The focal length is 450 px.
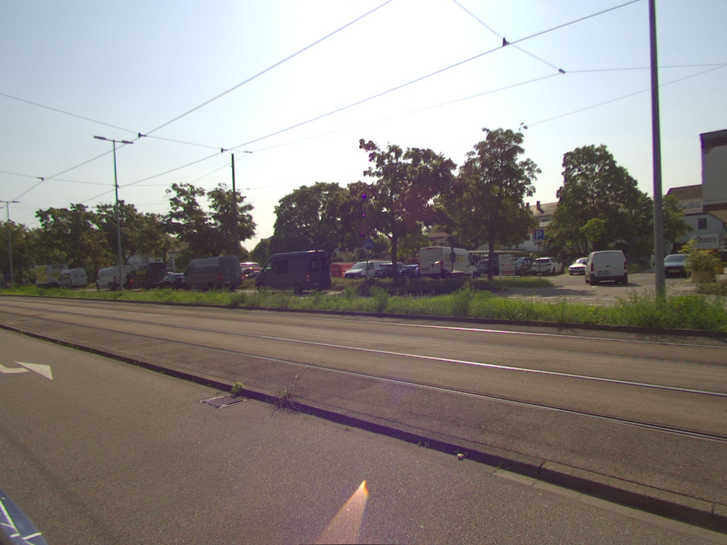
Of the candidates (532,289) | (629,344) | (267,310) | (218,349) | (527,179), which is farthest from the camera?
(527,179)

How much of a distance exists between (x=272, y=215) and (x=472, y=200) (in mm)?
47119

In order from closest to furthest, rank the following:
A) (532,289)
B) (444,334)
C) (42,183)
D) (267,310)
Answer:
(444,334)
(267,310)
(42,183)
(532,289)

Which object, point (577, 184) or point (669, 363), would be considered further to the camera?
point (577, 184)

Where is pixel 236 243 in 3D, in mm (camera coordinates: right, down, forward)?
(-10628, -2391, 37516)

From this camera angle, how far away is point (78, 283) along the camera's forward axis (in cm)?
5768

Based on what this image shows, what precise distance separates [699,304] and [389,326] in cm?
665

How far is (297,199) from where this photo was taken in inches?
2470

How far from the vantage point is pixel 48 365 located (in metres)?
8.64

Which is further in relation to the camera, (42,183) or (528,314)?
(42,183)

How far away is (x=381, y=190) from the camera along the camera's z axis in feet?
91.8

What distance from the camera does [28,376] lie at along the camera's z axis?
7.64m

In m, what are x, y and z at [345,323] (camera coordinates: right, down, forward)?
(-0.53, 1.41, 13.03)

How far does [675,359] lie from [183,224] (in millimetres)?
40770

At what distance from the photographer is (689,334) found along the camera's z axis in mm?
8299

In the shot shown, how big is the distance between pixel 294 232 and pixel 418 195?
4164cm

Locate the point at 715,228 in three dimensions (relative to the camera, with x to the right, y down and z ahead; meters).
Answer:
(49.50, -6.07, 64.72)

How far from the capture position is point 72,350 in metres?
10.2

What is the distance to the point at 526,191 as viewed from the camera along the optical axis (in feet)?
89.4

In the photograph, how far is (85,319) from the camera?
18326 mm

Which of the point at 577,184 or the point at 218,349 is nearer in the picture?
the point at 218,349

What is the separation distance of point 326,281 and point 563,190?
1376 inches

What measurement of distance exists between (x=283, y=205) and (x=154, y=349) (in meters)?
59.2
